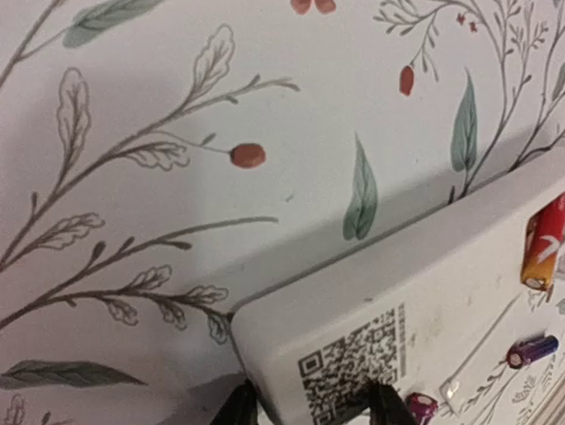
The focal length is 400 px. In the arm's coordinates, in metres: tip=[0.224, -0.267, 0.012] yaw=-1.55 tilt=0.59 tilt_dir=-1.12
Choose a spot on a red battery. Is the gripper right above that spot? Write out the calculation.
Red battery: at (541, 256)
Going straight down, the gripper lands at: (314, 401)
Offset right in the picture ≈ 0.075 m
Offset up in the picture ≈ 0.028 m
Picture right, in the arm's axes = (cos(yaw), sin(yaw)) = (cos(-1.55), sin(-1.55)) = (0.021, -1.000)
Picture up, in the arm's axes = (-sin(yaw), cos(yaw)) = (1.000, 0.021)
Move = offset right × picture right + offset up × picture up = 0.075 × (0.021, -1.000) + 0.028 × (1.000, 0.021) = (0.030, -0.074) m
Goal = tip + move = (0.224, -0.267) + (0.030, -0.074) = (0.254, -0.341) m
Distance to move = √(0.030² + (-0.074)²) = 0.080 m
Lined up (within 0.02 m)? 0.080 ≥ 0.02, so no
